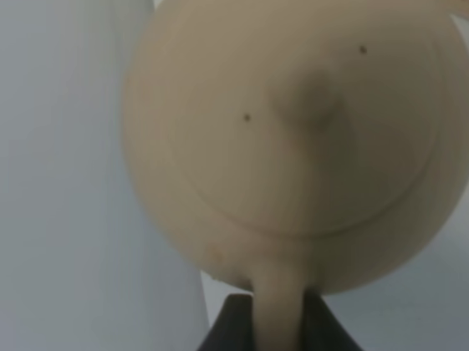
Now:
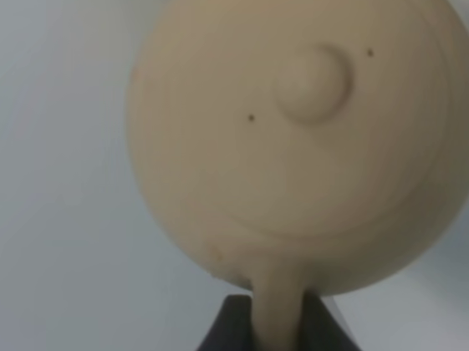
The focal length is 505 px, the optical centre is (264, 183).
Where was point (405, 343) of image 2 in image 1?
hidden
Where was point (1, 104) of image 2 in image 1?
out of view
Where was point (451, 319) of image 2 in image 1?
hidden
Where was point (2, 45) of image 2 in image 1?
out of view
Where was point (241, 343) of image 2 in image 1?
on the gripper
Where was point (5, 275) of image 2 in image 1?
out of view
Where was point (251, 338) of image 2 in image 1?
on the gripper
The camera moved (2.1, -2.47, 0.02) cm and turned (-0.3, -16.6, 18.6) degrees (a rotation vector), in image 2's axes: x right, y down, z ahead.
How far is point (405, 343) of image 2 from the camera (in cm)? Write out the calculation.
Match in image 1: hidden, so can't triangulate
Depth by eye ≈ 25.2 cm
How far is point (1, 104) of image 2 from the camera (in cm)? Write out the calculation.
Match in image 1: out of view, so can't triangulate
Depth by eye ≈ 27.8 cm
